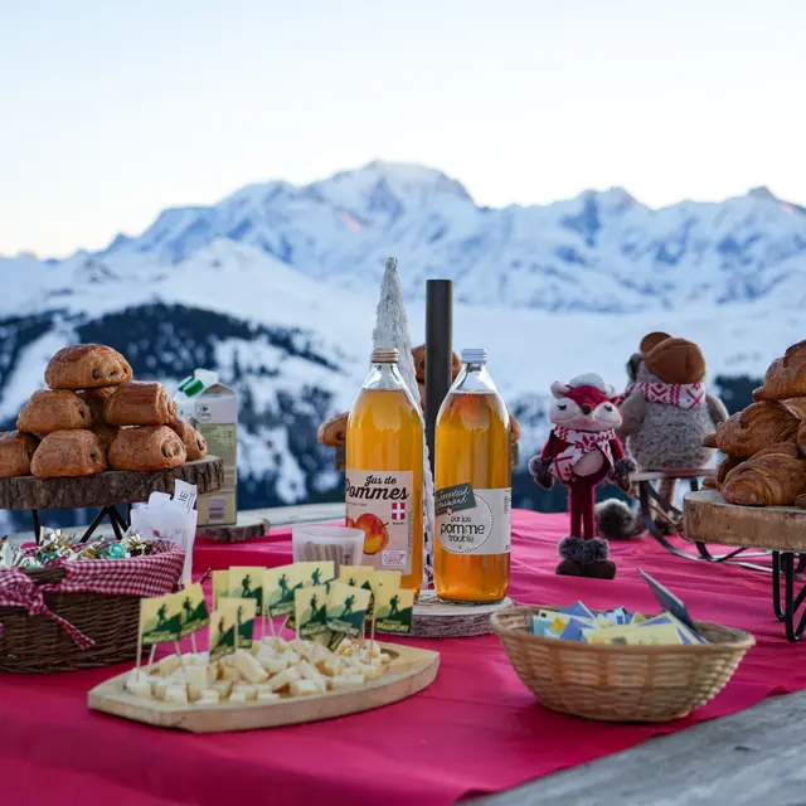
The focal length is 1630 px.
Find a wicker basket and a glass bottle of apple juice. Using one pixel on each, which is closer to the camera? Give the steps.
Wicker basket: at (620, 671), depth ≈ 156.6 cm
Glass bottle of apple juice: at (385, 470), depth ≈ 186.9 cm
Compare the depths: 156.6 < 186.9
Closer to the camera: wicker basket
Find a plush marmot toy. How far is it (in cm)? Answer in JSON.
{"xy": [582, 466], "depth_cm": 265.3}
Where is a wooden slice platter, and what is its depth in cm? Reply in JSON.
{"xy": [278, 712], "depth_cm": 157.0}
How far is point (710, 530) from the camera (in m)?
2.026
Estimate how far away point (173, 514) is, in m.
1.983
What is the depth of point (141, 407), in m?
2.587
